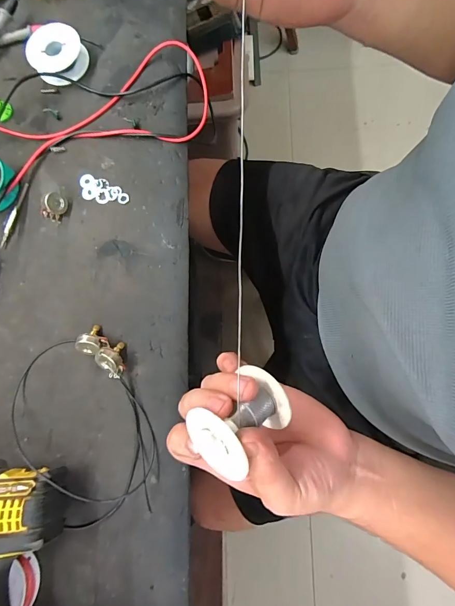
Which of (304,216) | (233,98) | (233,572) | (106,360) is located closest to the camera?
(106,360)

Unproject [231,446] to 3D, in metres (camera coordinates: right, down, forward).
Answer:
(0.003, 0.089, 0.221)

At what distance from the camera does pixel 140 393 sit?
339 mm

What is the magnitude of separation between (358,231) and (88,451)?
36.5 cm

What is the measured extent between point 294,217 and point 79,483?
0.414 meters

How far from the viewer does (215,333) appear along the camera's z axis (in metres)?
1.080

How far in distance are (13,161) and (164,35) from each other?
0.228 metres

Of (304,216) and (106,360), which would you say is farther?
(304,216)

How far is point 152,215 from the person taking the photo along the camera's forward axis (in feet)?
1.166

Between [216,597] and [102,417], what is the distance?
0.988m

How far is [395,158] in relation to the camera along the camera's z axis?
1.238 m

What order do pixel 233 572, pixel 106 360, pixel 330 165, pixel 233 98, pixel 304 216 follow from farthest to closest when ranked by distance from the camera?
1. pixel 330 165
2. pixel 233 572
3. pixel 233 98
4. pixel 304 216
5. pixel 106 360

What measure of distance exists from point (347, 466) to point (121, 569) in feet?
0.730

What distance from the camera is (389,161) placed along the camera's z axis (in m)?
1.248

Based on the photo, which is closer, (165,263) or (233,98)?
(165,263)

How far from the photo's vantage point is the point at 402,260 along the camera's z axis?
30.5cm

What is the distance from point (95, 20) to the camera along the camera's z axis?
1.260 feet

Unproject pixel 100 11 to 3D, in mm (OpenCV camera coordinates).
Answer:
(-154, -354, 386)

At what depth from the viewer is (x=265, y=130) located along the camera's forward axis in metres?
1.165

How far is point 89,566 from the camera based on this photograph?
32.4cm

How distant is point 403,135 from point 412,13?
1100 mm

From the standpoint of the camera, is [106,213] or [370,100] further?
[370,100]

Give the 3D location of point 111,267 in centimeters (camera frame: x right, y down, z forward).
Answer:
(-12.1, -3.8, 35.2)
